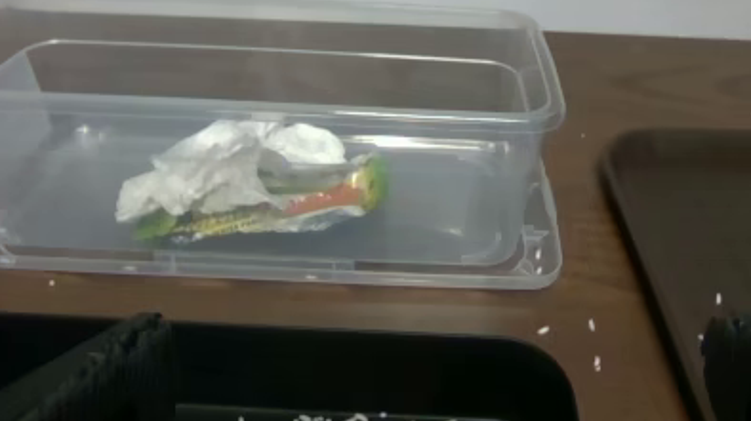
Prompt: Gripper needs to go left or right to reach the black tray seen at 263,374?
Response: left

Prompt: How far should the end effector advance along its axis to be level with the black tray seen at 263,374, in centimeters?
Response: 11.1 centimeters

